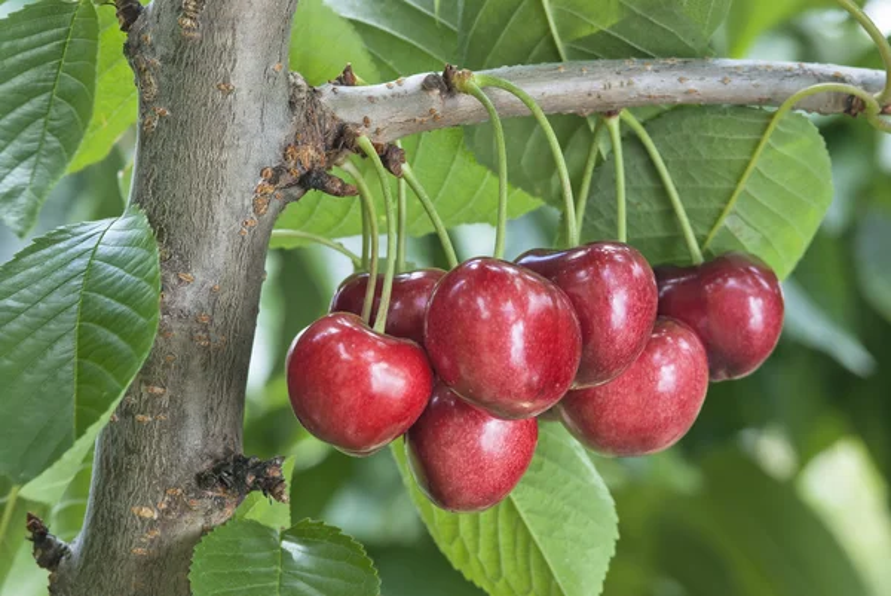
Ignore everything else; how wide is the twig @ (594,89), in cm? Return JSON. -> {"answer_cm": 0.9}
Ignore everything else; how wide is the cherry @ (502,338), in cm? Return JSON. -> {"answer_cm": 2.6}
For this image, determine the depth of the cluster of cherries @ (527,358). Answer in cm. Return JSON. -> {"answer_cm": 25.6}
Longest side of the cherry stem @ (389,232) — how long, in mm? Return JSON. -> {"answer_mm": 32}
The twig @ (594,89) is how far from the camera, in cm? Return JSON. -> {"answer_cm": 29.2}
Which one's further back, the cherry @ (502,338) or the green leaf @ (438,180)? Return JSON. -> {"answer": "green leaf"}
